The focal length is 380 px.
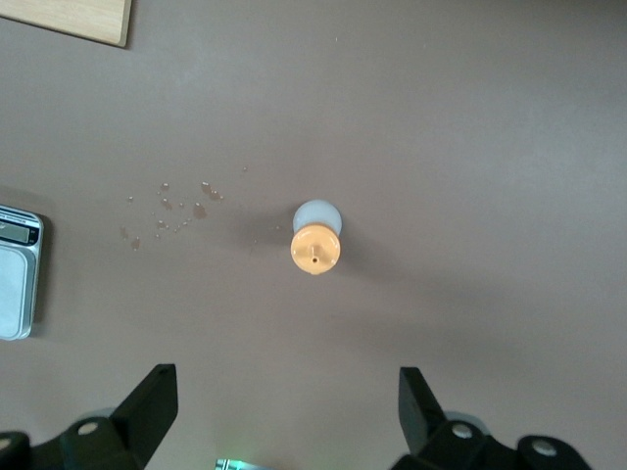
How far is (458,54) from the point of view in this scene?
0.51 metres

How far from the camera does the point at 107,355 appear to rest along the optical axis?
2.002 ft

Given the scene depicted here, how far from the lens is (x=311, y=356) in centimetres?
60.5

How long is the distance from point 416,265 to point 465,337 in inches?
5.65

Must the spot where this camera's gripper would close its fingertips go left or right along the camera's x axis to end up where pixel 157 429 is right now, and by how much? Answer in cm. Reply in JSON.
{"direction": "left", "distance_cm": 4.6}

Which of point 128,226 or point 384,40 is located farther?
point 128,226

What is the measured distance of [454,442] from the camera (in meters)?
0.10

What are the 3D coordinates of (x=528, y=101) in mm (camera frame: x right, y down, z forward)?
(294, -188, 521)

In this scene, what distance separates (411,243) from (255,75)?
327 mm

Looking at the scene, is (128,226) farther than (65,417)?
No

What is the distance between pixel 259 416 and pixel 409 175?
458mm

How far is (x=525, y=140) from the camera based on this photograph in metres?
0.53

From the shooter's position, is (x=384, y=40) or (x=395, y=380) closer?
(x=384, y=40)

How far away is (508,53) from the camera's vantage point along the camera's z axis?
50.9 cm

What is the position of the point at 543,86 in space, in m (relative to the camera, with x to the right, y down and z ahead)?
(0.312, -0.207, 0.517)

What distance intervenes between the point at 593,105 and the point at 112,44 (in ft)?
2.19

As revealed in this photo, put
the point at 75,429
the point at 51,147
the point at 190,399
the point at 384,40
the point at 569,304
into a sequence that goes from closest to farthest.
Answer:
1. the point at 75,429
2. the point at 384,40
3. the point at 51,147
4. the point at 569,304
5. the point at 190,399

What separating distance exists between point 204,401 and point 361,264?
347 mm

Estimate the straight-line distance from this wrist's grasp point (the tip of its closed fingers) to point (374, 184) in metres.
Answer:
0.42

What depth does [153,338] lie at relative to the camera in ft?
1.98

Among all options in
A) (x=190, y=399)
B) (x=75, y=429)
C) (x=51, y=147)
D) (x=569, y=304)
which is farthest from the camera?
(x=190, y=399)

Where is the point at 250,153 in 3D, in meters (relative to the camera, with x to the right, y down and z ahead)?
(-0.094, -0.119, 0.541)

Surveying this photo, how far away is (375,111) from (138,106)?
33.3 cm

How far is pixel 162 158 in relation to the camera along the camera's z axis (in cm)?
54.4

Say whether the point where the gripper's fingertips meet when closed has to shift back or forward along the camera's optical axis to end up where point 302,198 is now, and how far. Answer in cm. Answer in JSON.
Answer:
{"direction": "forward", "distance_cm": 38.9}

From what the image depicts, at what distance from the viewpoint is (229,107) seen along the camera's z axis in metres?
0.53

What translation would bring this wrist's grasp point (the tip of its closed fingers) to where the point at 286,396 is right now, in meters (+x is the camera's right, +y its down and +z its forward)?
(-0.038, 0.202, 0.457)
